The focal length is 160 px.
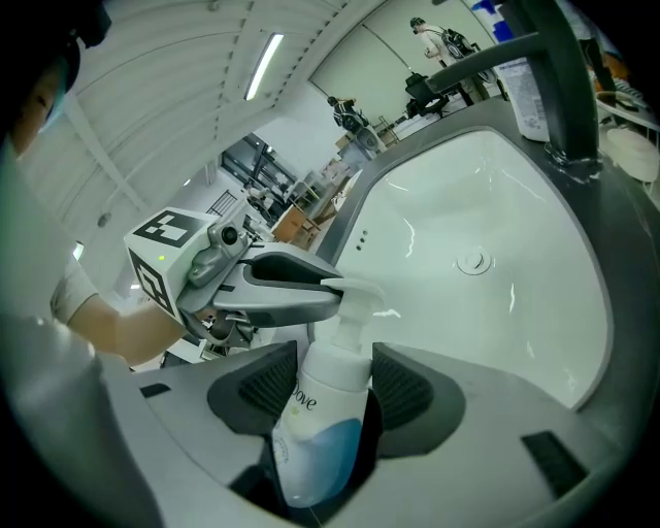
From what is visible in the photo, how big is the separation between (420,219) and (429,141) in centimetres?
19.9

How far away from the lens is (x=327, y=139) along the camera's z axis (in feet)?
11.574

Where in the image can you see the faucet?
[556, 71]

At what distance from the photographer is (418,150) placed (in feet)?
0.984

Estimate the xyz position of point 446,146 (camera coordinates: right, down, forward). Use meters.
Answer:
(0.253, -0.267, 0.253)

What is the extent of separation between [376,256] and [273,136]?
5.493 meters

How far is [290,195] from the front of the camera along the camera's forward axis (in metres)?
4.442

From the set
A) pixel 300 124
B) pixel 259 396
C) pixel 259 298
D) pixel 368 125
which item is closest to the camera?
pixel 259 396

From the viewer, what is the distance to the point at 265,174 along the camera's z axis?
4752 millimetres

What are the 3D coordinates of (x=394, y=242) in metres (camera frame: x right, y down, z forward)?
(0.138, -0.051, 0.335)

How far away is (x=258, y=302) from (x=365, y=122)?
3449 millimetres

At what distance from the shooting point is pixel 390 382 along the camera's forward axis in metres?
0.068

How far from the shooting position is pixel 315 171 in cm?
417.3

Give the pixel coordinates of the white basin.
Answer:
(495, 196)

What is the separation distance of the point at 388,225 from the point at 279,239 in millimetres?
2952

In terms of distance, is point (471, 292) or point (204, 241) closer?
point (204, 241)

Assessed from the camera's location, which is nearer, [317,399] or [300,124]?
[317,399]

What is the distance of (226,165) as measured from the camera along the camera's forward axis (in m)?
4.594

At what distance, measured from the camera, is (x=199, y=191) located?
13.596 feet
